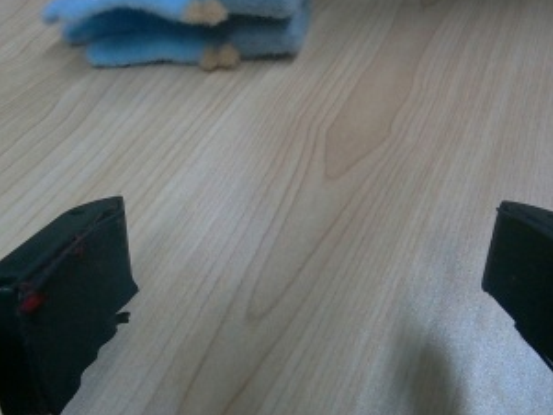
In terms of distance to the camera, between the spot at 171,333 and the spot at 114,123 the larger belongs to the spot at 114,123.
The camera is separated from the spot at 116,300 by 8.5 cm.
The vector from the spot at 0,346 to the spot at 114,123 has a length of 12.6 cm.
